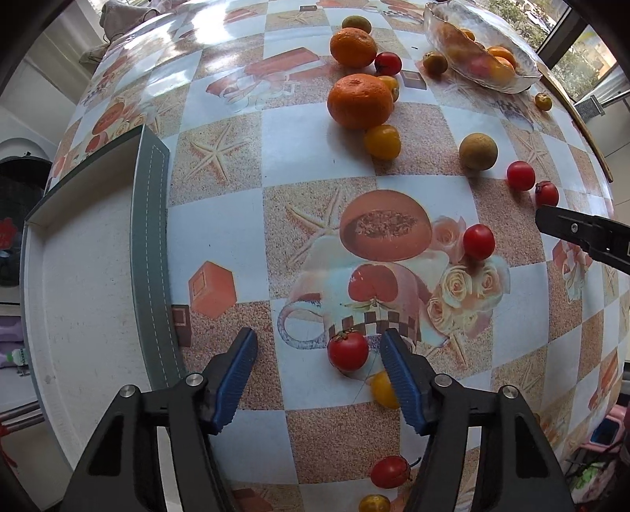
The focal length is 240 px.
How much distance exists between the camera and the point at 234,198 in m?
0.131

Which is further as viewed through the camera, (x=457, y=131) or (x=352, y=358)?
(x=457, y=131)

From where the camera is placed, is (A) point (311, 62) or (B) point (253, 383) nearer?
(B) point (253, 383)

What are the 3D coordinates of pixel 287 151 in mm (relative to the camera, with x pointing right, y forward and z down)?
(-18, 133, -71)

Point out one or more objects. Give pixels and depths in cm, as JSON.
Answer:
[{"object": "red cherry tomato", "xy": [348, 351], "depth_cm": 10.9}, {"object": "yellow tomato", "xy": [382, 390], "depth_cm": 10.6}, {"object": "brown round fruit", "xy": [477, 152], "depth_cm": 11.1}]

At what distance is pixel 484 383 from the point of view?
0.379 ft

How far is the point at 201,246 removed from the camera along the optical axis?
0.422ft

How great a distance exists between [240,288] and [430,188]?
124mm

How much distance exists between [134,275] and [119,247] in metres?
0.063

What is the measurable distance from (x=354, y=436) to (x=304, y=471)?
42 mm

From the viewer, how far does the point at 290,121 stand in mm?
136

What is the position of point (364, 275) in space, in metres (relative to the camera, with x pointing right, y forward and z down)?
(0.025, 0.125, 0.003)

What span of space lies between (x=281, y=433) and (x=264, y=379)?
36 millimetres

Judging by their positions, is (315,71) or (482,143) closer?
(482,143)

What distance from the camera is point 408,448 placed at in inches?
4.44

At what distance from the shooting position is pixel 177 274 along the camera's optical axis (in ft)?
0.418

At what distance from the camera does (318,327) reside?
0.123 m

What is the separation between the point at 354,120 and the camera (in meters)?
0.116
